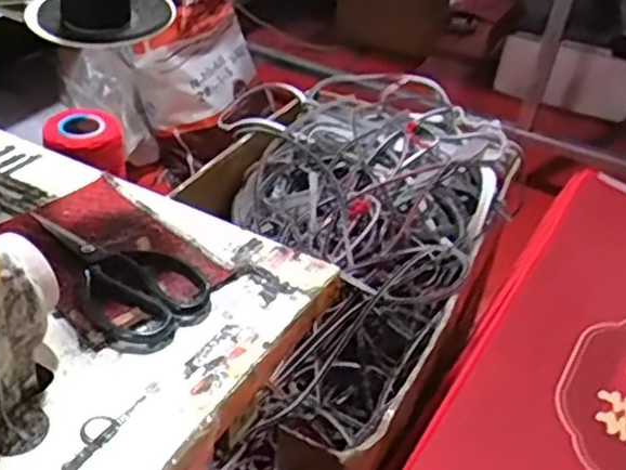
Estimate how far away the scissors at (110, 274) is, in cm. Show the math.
Opposite edges: (32, 218), (201, 272)
True size parallel to the image plane ~ 16.3 cm
Size in pixels = sqrt((201 - 32)**2 + (272 - 218)**2) = 177 px
Focal length ~ 710 px
Depth = focal length * true size / size in pixels = 710 * 16.3 / 177 = 65.4 cm
